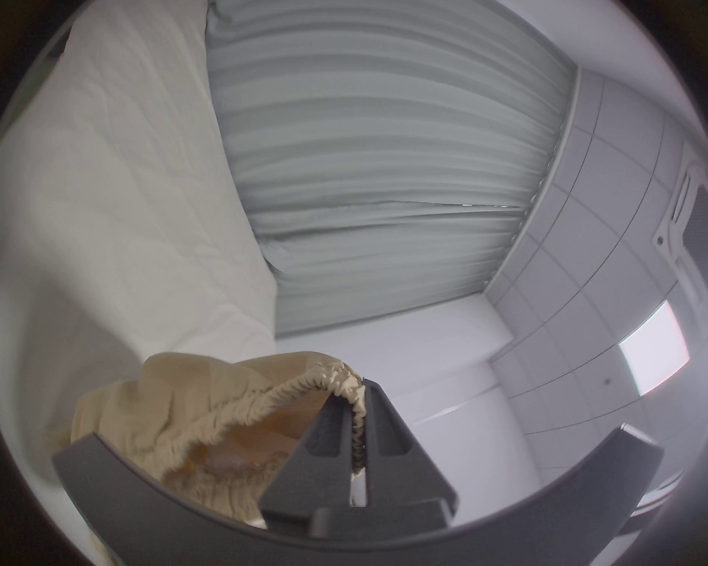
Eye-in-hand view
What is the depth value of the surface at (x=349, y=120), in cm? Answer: The surface at (x=349, y=120) sits about 80.3 centimeters away.
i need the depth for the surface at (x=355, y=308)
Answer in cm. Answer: Roughly 196.0 centimeters from the viewpoint.
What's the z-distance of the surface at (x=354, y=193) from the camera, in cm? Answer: I'd say 113.7 centimeters.
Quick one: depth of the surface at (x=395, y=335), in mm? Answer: Roughly 2098 millimeters from the viewpoint.
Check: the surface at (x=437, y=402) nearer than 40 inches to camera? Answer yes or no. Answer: No.
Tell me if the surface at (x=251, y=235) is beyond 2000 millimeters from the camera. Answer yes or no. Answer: No.
